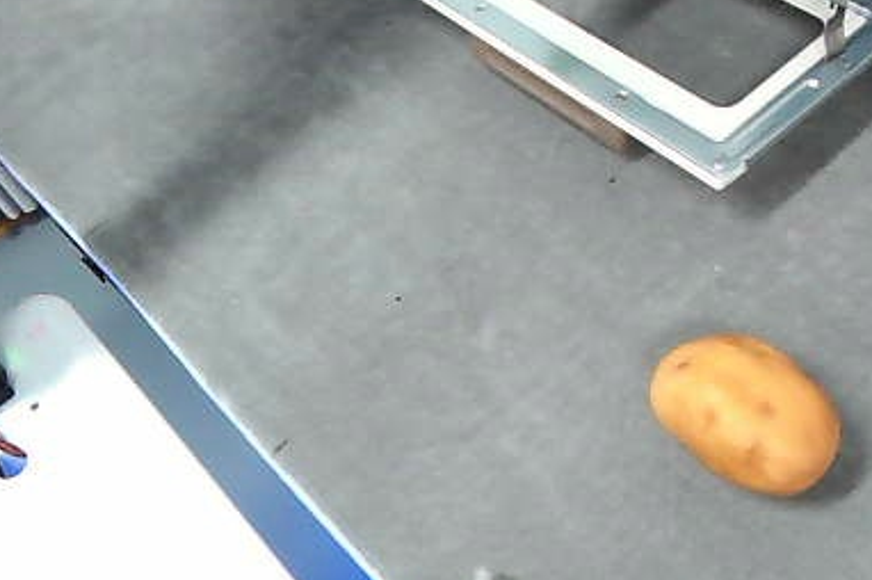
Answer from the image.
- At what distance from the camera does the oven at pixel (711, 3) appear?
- The oven at pixel (711, 3) sits about 26.0 inches away.
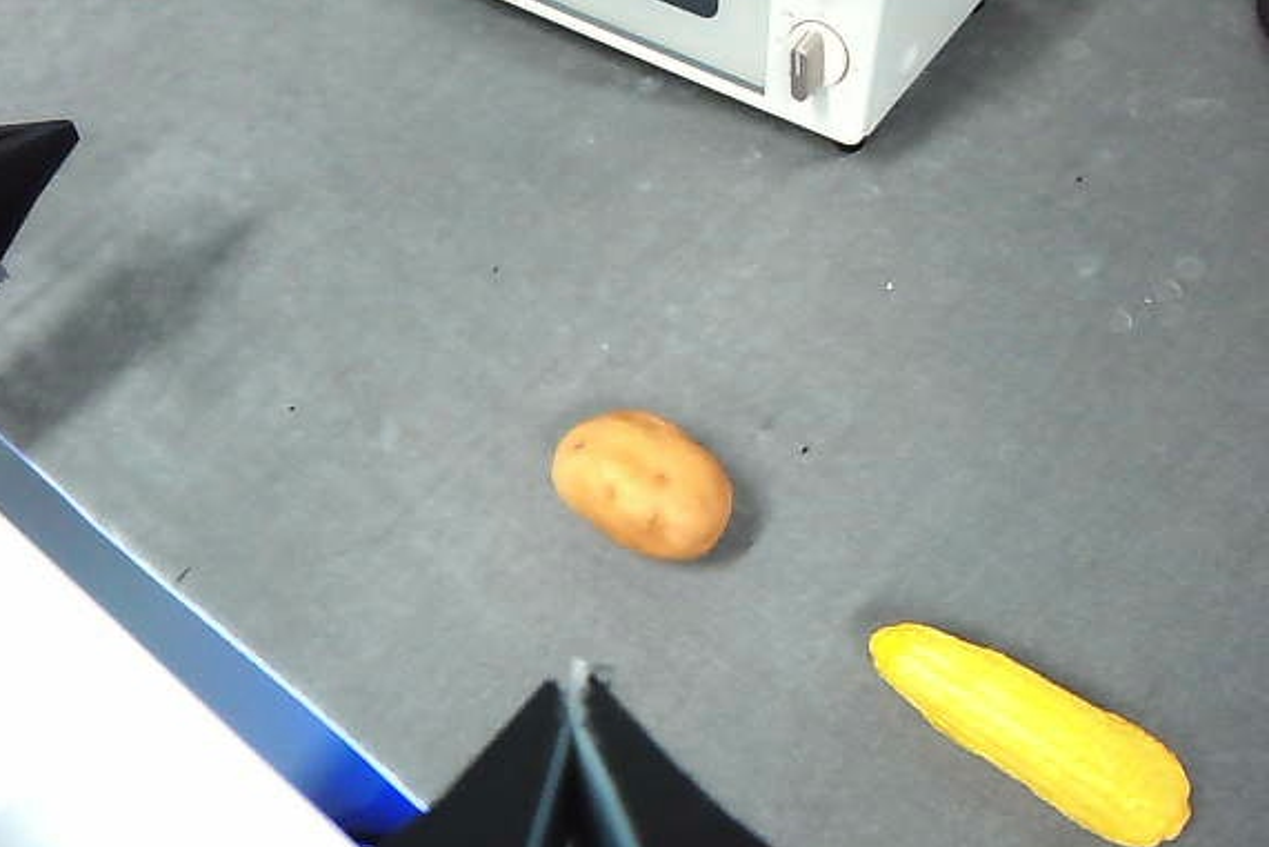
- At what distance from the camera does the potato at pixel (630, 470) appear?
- The potato at pixel (630, 470) sits about 18.2 inches away.
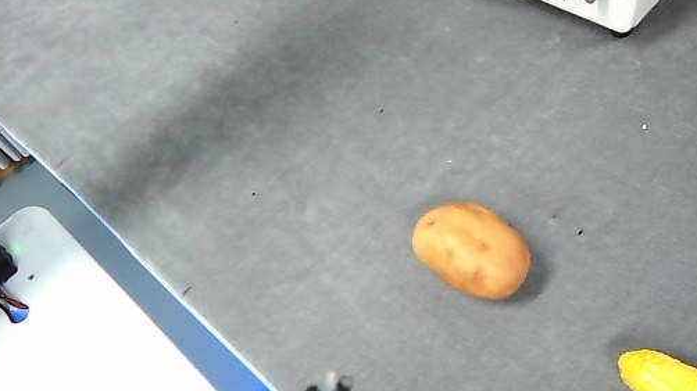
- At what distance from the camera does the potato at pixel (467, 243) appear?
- The potato at pixel (467, 243) sits about 17.8 inches away.
